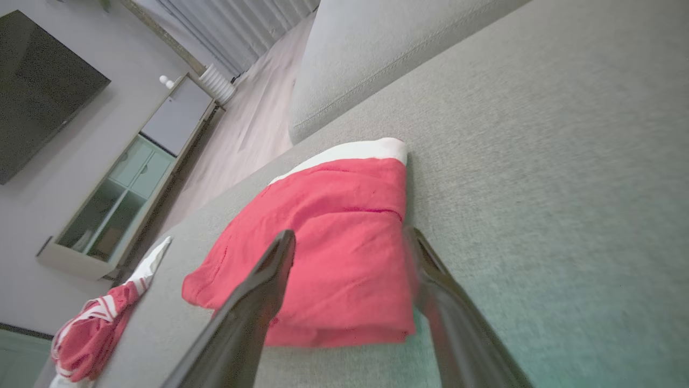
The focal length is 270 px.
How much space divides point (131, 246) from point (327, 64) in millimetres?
2081

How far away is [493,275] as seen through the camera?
135 mm

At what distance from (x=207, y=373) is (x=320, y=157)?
195 millimetres

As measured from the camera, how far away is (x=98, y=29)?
7.532 ft

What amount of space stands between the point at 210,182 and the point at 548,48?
1961 mm

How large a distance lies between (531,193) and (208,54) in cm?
421.3

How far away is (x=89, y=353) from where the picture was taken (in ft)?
1.179

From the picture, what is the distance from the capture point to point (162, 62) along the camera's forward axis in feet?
9.044

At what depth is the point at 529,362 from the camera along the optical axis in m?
0.111

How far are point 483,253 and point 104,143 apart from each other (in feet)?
9.493

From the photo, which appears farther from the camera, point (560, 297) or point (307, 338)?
point (307, 338)

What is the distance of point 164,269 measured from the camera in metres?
0.423

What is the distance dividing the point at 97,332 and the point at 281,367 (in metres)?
0.386

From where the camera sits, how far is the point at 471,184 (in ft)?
0.551

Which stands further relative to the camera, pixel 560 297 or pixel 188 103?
pixel 188 103

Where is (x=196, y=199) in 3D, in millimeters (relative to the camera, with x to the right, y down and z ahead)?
(-1037, -113, 1838)

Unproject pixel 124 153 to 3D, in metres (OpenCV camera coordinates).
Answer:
(-1.612, -0.449, 1.890)

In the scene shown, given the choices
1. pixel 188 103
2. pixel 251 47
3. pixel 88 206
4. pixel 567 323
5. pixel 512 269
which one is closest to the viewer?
pixel 567 323

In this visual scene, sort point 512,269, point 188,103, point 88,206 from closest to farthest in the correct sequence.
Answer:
1. point 512,269
2. point 88,206
3. point 188,103

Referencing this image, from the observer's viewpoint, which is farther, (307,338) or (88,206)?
(88,206)

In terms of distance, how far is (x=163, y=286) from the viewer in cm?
38.4

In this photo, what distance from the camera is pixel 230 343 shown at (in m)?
0.063

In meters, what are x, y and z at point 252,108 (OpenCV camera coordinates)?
(-0.785, -0.907, 2.233)
